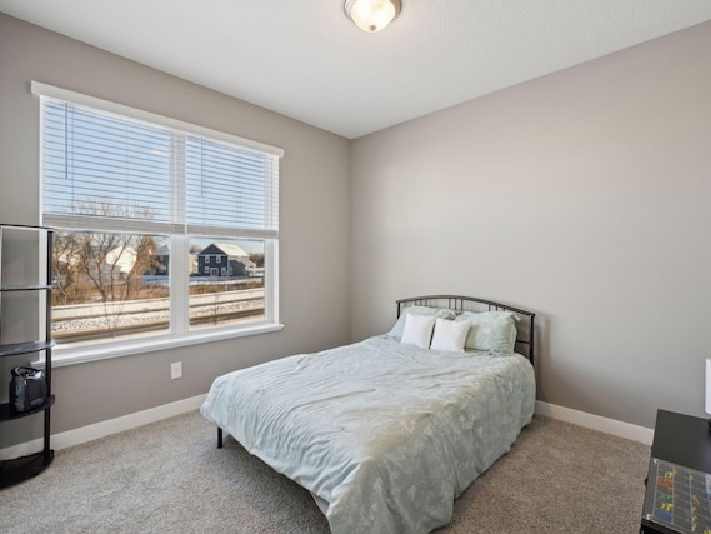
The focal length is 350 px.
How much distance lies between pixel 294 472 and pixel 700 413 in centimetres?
258

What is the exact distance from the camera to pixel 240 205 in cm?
342

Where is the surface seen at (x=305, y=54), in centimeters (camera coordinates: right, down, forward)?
(-37, -156, 261)

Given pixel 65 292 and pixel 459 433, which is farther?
pixel 65 292

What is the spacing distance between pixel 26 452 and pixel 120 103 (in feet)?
8.09

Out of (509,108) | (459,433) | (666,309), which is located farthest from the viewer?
(509,108)

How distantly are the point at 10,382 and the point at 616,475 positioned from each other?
12.0 ft

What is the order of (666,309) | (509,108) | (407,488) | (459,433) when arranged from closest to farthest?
(407,488) < (459,433) < (666,309) < (509,108)

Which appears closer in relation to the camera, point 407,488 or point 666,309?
point 407,488

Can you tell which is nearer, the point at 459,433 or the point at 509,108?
the point at 459,433

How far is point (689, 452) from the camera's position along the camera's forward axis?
1385 mm

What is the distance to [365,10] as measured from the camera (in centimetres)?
206

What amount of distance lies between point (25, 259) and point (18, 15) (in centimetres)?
153

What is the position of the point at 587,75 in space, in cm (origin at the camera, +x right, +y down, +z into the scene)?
(177, -146, 267)

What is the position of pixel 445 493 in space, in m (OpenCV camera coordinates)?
(0.43, 1.07, 1.68)

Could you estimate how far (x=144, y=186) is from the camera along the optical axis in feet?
9.25

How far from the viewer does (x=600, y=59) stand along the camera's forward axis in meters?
2.61

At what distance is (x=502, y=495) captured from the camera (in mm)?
1903

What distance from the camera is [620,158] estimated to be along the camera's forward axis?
253 centimetres

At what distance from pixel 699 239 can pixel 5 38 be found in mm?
4570

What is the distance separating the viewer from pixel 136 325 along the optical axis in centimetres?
286

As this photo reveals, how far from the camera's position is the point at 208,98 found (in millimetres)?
3140

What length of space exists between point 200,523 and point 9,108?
106 inches
